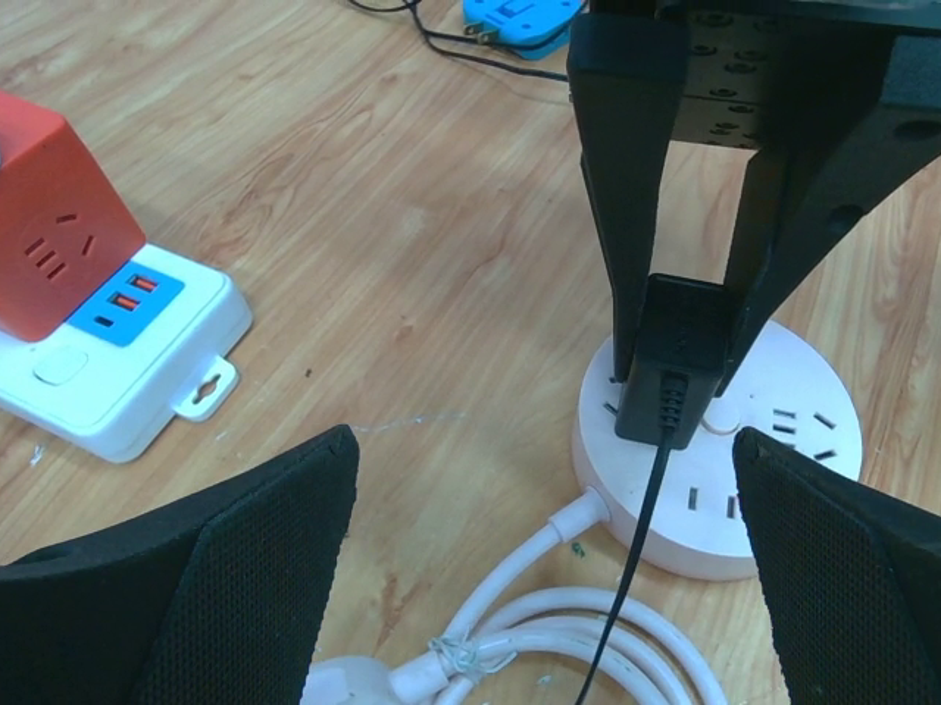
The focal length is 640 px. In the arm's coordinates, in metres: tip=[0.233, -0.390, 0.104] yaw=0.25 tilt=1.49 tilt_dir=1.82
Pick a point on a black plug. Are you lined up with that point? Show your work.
Black plug: pixel (687, 312)
Spot straight below the gripper: (539, 549)
Offset right in the picture: about 0.042 m
Offset up in the picture: about 0.049 m
Picture right, in the arm's axes = (cos(yaw), sin(yaw)) = (cos(0.25), sin(0.25)) = (0.969, 0.247)
Picture up, in the arm's axes = (-sin(yaw), cos(yaw)) = (-0.247, 0.969)
Move = offset right * picture right + offset up * picture up = 0.042 * (0.969, 0.247) + 0.049 * (-0.247, 0.969) = (0.029, 0.058) m
Target = tip + move = (0.233, -0.390) + (0.029, 0.058) = (0.262, -0.332) m
Length of the move = sqrt(0.029^2 + 0.058^2) = 0.065 m
Lined up (within 0.02 m)? 0.065 >= 0.02, so no
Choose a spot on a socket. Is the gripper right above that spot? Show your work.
Socket: pixel (99, 389)
Spot straight below the gripper: (539, 549)
Offset right in the picture: about -0.156 m
Offset up in the picture: about 0.045 m
Picture right, in the arm's axes = (cos(yaw), sin(yaw)) = (cos(0.25), sin(0.25)) = (0.969, 0.247)
Picture up, in the arm's axes = (-sin(yaw), cos(yaw)) = (-0.247, 0.969)
Move = offset right * picture right + offset up * picture up = -0.156 * (0.969, 0.247) + 0.045 * (-0.247, 0.969) = (-0.162, 0.005) m
Target = tip + move = (0.233, -0.390) + (-0.162, 0.005) = (0.071, -0.385) m
Length of the move = sqrt((-0.162)^2 + 0.005^2) = 0.162 m
Lined up (within 0.02 m)? 0.162 >= 0.02, so no
